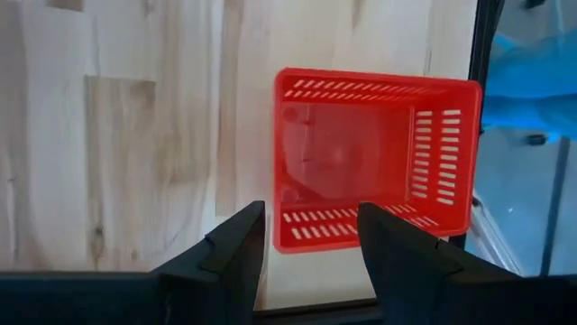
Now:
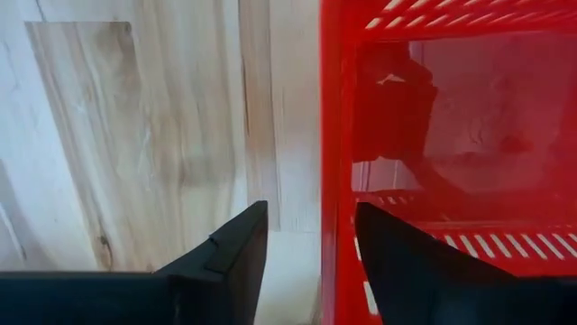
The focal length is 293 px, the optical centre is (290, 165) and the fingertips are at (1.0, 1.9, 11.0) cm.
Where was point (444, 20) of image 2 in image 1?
[327, 95]
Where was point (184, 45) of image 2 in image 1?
[186, 96]
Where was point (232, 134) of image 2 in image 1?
[209, 149]
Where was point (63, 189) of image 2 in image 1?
[76, 189]
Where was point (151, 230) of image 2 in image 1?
[141, 218]
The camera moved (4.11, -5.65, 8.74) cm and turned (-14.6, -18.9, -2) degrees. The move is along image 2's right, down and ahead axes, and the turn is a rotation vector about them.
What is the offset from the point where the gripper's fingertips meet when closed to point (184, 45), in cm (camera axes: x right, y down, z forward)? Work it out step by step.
Same point in image 1: (186, 96)
Lens distortion: small
With the camera's turn undone = (186, 96) rotated by (14.6, 18.9, 2) degrees = (286, 15)
Parallax in x = 286 - 184 = 102 px
Pixels from centre = 286 - 290 = -4 px
Depth = (focal length · move right - pixels from centre · move ahead) / parallax = (293 · 4.11 - (-4) · 8.74) / 102 = (1204.23 - (-34.96)) / 102 = 1239.19 / 102 = 12.1 cm
Right of the camera = (x - centre x) · depth / focal length = (184 - 290) · 12.1 / 293 = -4.4 cm
Down from the camera = (y - centre y) · depth / focal length = (45 - 165) · 12.1 / 293 = -5.0 cm
From the fingertips = (right, down, depth) - fingertips = (-4.4, -5.0, 12.1) - (1.0, 1.9, 11.0) = (-5.4, -6.9, 1.1) cm
Is that point where the fingertips would close? no
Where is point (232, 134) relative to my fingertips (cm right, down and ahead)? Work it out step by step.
Same point in image 1: (209, 149)
Lens distortion: small
With the camera's turn undone = (209, 149) rotated by (14.6, 18.9, 2) degrees = (309, 71)
Parallax in x = 309 - 232 = 77 px
Pixels from centre = 309 - 290 = 19 px
Depth = (focal length · move right - pixels from centre · move ahead) / parallax = (293 · 4.11 - 19 · 8.74) / 77 = (1204.23 - 166.06) / 77 = 1038.17 / 77 = 13.5 cm
Right of the camera = (x - centre x) · depth / focal length = (232 - 290) · 13.5 / 293 = -2.7 cm
Down from the camera = (y - centre y) · depth / focal length = (134 - 165) · 13.5 / 293 = -1.4 cm
From the fingertips = (right, down, depth) - fingertips = (-2.7, -1.4, 13.5) - (1.0, 1.9, 11.0) = (-3.7, -3.3, 2.5) cm
Is that point where the fingertips would close? no
